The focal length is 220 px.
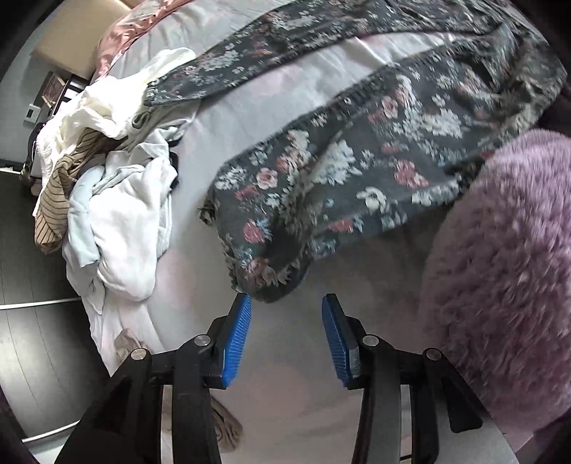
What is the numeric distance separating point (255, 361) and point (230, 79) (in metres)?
0.356

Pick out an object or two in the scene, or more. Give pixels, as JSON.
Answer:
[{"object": "fluffy lilac blanket", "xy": [506, 271]}]

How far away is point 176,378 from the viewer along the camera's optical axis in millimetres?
53

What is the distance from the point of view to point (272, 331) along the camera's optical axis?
21.8cm

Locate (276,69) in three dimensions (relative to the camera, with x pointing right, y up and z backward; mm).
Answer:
(-12, 226, -215)

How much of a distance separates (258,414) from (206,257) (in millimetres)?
223

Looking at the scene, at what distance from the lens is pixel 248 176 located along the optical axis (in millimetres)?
201

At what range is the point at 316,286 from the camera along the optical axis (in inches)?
7.99

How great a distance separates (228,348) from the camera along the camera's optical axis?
7.4 cm

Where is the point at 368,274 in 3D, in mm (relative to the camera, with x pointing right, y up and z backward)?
(75, -26, -186)

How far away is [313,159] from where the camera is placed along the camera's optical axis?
0.624 feet

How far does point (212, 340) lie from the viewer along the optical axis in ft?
0.250

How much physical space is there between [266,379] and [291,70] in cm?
37.4

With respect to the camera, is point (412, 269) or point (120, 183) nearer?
point (412, 269)

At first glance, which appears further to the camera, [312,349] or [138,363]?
[312,349]

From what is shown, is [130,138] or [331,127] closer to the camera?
[331,127]

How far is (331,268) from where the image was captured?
0.648 feet

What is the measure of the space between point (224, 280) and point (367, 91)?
0.255m
